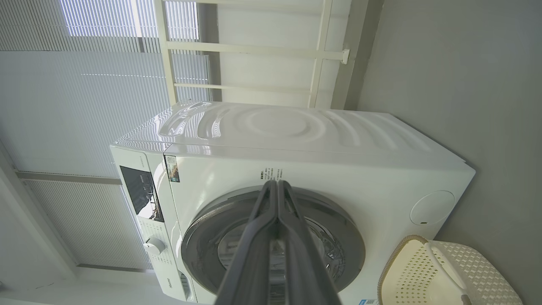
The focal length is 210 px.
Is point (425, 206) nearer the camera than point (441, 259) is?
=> nope
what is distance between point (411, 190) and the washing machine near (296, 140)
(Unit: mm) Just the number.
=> 290
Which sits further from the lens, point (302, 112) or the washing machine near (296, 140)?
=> point (302, 112)
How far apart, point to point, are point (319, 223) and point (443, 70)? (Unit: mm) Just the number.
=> 573
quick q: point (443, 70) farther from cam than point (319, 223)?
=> yep
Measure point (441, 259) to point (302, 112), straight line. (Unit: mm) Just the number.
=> 568
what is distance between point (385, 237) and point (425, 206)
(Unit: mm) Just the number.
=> 123
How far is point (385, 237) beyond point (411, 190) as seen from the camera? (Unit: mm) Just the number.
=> 73
